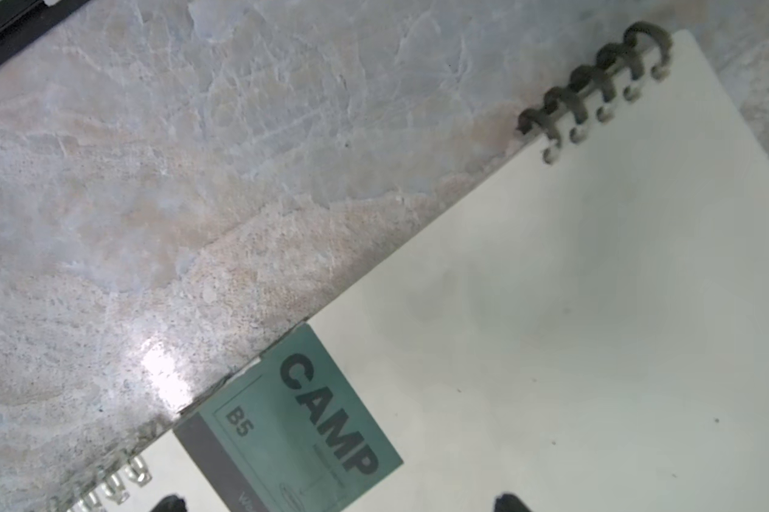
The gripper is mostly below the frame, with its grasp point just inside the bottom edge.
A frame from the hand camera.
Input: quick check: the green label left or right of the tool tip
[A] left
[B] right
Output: [A]
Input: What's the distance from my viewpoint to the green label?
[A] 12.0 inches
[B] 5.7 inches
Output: [B]
